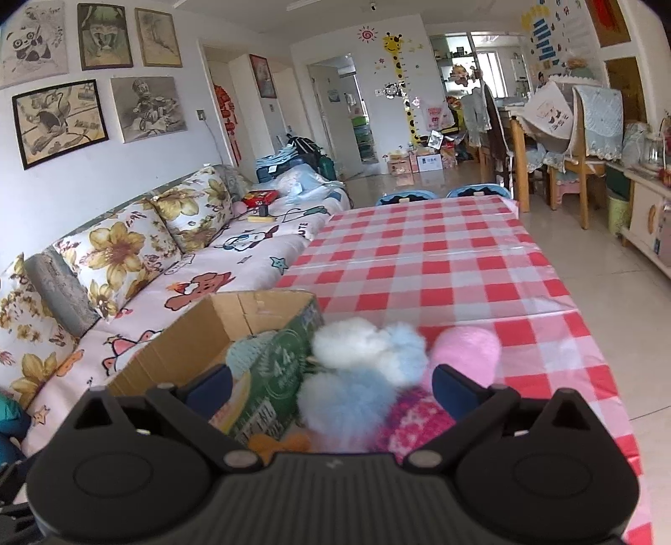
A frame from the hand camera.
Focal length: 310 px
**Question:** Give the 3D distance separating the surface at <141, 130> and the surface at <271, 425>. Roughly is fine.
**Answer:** Estimated: 6 feet.

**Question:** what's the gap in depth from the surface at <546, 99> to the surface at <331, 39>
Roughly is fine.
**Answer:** The surface at <331, 39> is 7 feet farther back.

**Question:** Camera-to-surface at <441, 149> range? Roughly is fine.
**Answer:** Depth: 12 feet.

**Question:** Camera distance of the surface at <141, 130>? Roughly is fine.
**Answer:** The surface at <141, 130> sits about 4 feet away.

